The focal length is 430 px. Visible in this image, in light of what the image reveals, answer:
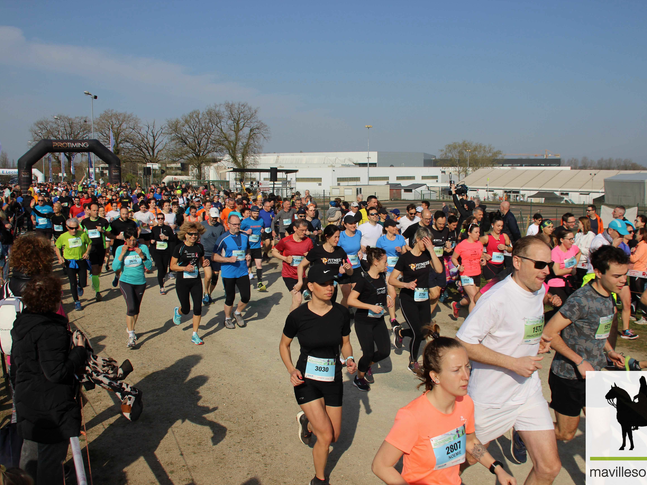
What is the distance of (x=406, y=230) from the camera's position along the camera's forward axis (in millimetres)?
8884

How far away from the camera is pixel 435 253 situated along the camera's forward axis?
220 inches

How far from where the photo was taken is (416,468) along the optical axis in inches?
92.3

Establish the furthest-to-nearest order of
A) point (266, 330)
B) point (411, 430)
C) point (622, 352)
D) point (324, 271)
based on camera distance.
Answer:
point (266, 330) → point (622, 352) → point (324, 271) → point (411, 430)

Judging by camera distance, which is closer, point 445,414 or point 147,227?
point 445,414

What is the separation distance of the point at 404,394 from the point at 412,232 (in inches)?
149

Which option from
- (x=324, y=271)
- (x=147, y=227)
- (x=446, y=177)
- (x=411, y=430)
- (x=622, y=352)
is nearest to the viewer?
(x=411, y=430)

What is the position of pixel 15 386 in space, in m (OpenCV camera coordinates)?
(-2.18, 1.03, 3.15)

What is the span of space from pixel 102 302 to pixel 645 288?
35.7 feet

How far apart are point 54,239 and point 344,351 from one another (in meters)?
11.6

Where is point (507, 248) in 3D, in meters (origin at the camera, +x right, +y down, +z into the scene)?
(3.38, 0.10, 7.87)

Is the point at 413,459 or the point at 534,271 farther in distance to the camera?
the point at 534,271

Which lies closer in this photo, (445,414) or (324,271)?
(445,414)

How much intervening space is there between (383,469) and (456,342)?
2.58 ft

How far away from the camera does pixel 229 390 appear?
5.43 metres

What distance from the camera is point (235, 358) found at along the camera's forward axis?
6434mm

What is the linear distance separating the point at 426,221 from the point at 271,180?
2649 centimetres

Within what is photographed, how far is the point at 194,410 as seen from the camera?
16.3ft

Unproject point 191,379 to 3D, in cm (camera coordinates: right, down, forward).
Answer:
(-172, 180, 575)

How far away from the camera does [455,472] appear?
96.2 inches

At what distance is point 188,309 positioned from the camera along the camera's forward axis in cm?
722

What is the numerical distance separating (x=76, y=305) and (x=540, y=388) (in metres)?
8.68

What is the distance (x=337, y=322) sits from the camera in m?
3.75
